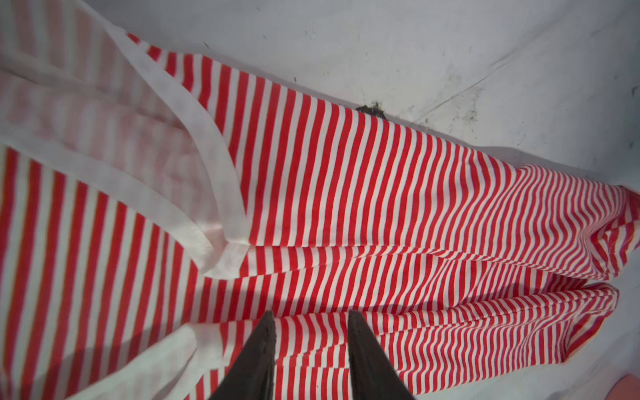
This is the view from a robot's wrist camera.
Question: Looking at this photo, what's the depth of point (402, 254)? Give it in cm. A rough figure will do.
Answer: 18 cm

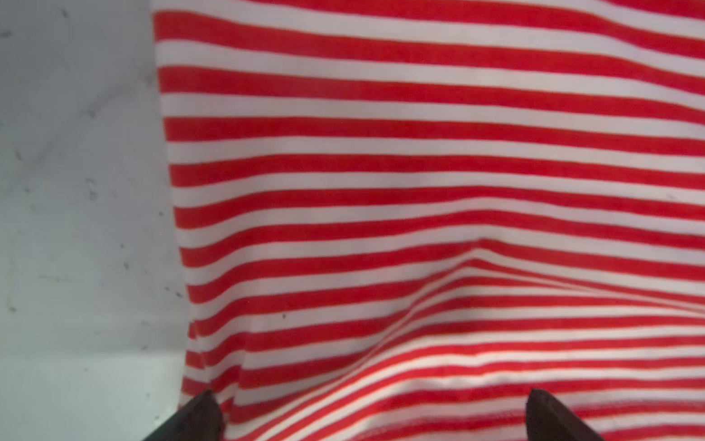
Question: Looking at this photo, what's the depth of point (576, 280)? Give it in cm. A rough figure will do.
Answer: 11 cm

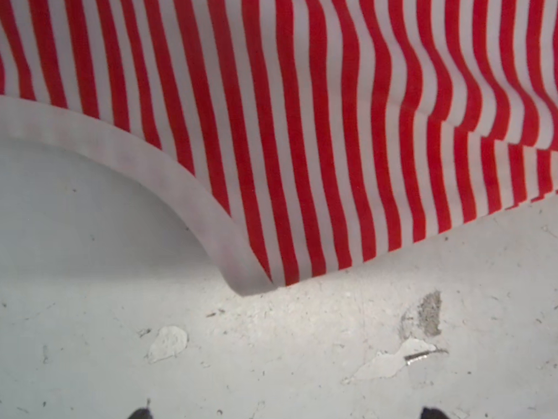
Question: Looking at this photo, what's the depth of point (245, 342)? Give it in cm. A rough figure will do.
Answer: 15 cm

